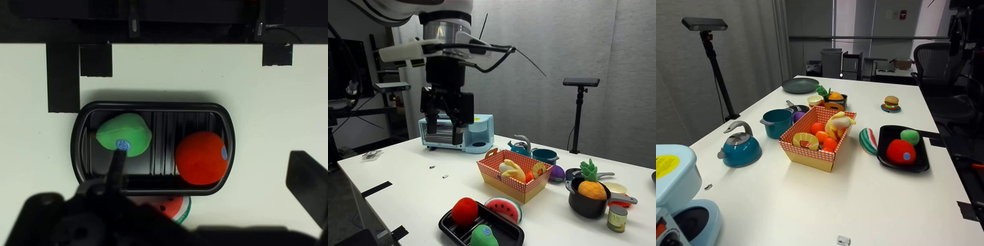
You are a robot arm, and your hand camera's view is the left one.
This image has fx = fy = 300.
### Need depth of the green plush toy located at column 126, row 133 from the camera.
16.6 inches

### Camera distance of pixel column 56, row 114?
18.5 inches

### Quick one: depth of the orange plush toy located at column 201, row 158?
16.8 inches

